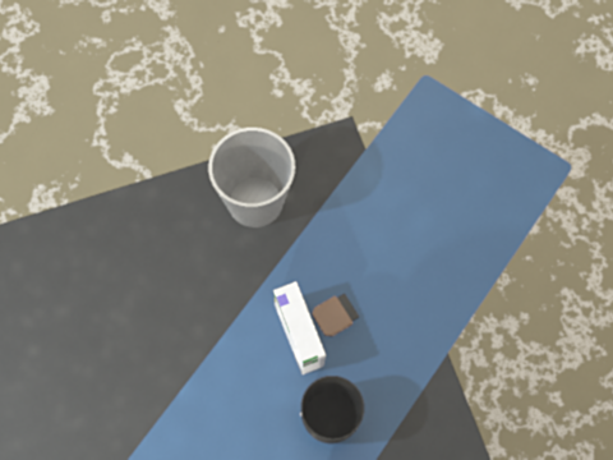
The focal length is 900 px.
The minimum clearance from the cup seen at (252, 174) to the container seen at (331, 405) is 18.9 cm.
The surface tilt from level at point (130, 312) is 0 deg.
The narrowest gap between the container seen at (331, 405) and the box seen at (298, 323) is 2.1 cm.
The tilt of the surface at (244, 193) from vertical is 90 deg.
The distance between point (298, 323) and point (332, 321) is 6.7 cm.
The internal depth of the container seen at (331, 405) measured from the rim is 6.6 cm.
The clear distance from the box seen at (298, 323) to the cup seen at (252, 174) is 8.5 cm.
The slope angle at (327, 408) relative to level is 0 deg.
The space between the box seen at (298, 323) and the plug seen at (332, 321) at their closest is 0.9 cm.
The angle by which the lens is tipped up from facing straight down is 20 deg.
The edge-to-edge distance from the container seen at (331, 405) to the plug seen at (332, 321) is 5.8 cm.
